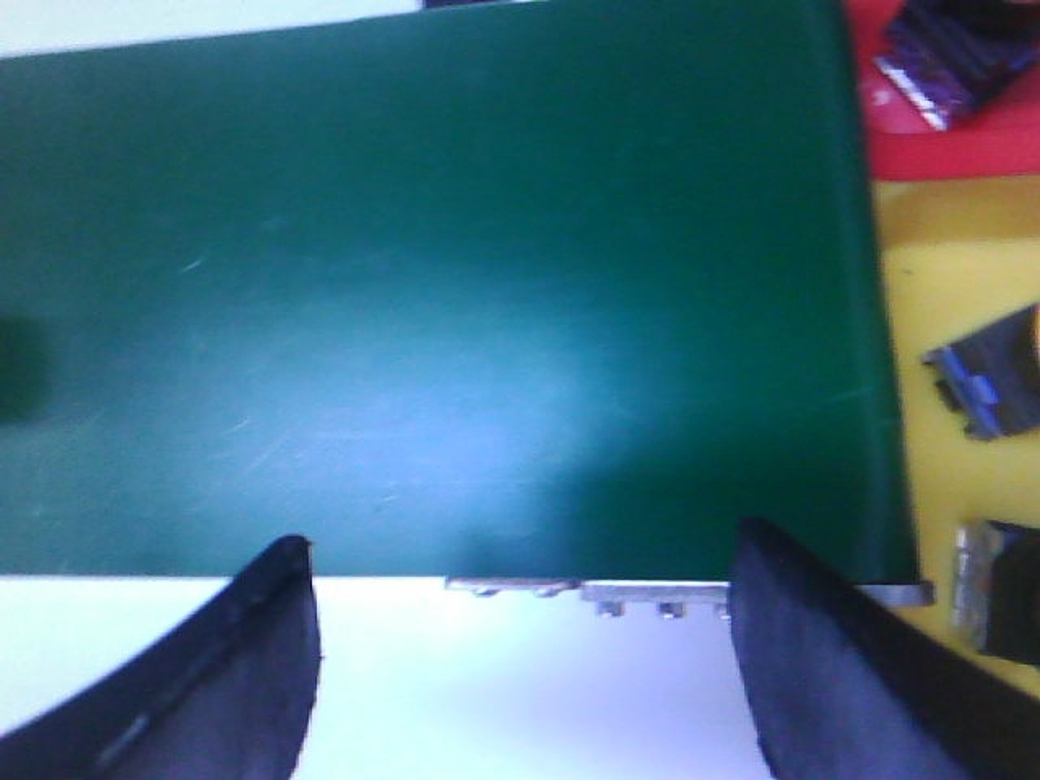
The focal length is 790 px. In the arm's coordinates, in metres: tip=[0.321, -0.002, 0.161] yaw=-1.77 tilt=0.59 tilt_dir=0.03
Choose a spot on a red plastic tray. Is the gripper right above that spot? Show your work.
Red plastic tray: pixel (998, 142)
Going straight down, the gripper lands at: (578, 570)
Offset right in the picture: about 0.123 m
Offset up in the picture: about 0.115 m
Picture right, in the arm's axes = (cos(yaw), sin(yaw)) = (cos(-1.77), sin(-1.77)) = (-0.198, -0.980)
Picture up, in the arm's axes = (-sin(yaw), cos(yaw)) = (0.980, -0.198)
Move = offset right * picture right + offset up * picture up = 0.123 * (-0.198, -0.980) + 0.115 * (0.980, -0.198) = (0.088, -0.143) m
Target = tip + move = (0.321, -0.002) + (0.088, -0.143) = (0.409, -0.145) m
Distance to move = sqrt(0.088^2 + (-0.143)^2) = 0.168 m
Lined up (within 0.02 m)? 0.168 >= 0.02, so no
